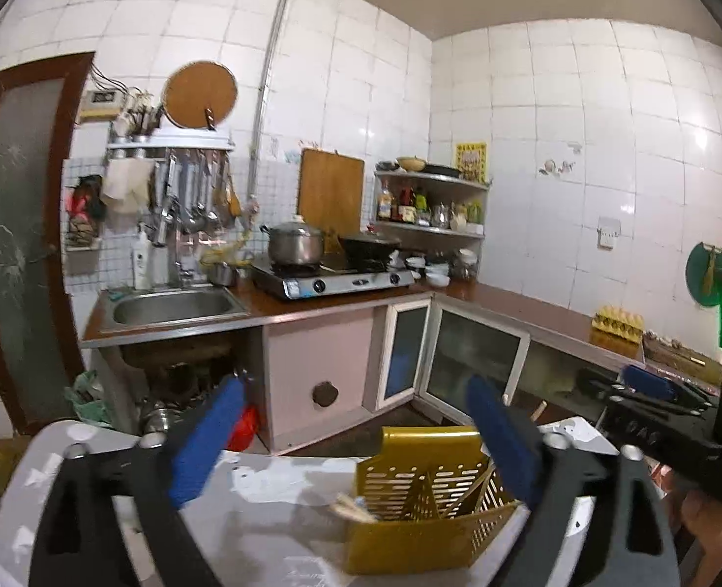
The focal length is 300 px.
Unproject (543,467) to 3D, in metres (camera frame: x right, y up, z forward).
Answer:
(0.053, -0.050, 0.066)

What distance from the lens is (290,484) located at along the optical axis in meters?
0.342

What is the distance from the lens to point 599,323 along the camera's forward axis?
44.35 inches

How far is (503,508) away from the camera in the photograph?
0.199 m

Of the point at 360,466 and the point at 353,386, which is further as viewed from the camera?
the point at 353,386

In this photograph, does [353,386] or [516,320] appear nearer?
[516,320]

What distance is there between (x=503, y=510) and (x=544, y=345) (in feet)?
3.742

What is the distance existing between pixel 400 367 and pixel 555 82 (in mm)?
2022

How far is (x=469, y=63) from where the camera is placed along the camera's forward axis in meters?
1.689

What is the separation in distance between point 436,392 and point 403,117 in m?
1.821

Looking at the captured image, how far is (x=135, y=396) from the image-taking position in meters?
1.158

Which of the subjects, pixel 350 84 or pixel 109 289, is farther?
pixel 350 84

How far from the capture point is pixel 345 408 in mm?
1443

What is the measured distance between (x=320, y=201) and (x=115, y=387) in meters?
1.346

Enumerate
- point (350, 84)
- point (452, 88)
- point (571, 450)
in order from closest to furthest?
point (571, 450) → point (350, 84) → point (452, 88)

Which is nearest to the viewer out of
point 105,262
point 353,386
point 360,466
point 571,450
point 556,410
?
point 571,450

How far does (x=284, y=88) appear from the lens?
1.308 metres

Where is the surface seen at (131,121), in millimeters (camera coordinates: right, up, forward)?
(-955, 730, 845)

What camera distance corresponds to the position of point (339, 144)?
1.628m

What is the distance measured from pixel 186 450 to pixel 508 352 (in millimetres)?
1414

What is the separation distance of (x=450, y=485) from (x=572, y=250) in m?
1.674

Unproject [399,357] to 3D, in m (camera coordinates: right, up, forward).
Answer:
(0.195, -0.328, 1.522)

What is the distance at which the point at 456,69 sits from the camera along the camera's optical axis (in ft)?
5.861
